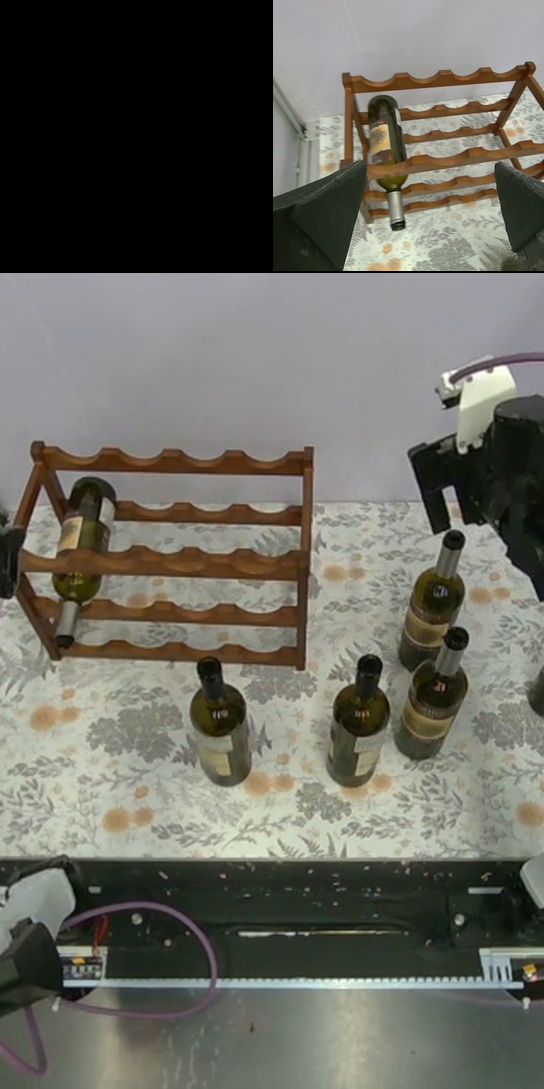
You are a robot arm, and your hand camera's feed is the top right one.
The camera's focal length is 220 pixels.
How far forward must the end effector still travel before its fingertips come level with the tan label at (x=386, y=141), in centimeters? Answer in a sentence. The forward distance from the fingertips along the approach axis to the tan label at (x=386, y=141) is 19.9 centimeters.
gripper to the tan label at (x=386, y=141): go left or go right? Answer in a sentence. For alignment with the tan label at (x=386, y=141), the direction of travel is left.
